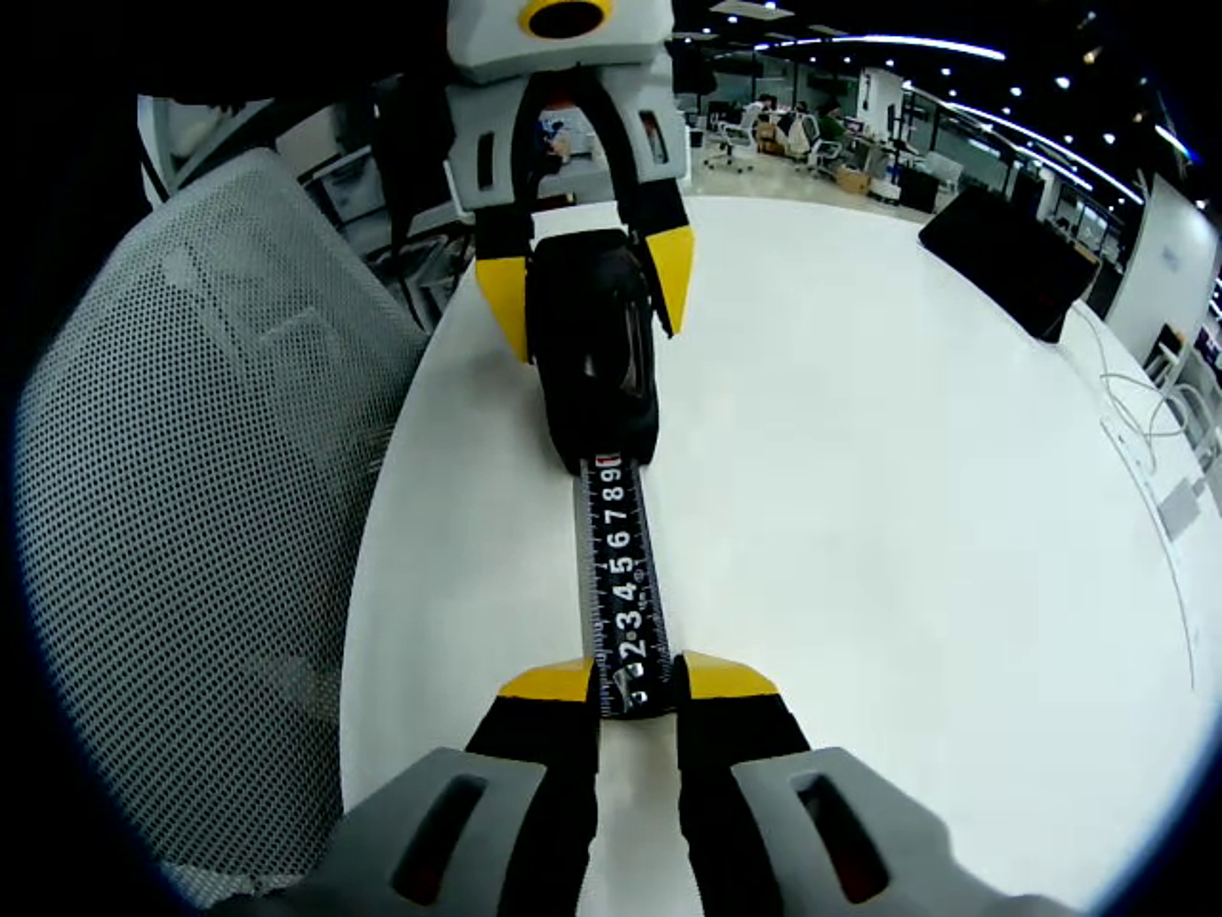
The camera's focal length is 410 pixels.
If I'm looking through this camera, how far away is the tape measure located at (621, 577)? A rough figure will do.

14 centimeters

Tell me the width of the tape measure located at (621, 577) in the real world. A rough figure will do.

2 centimeters

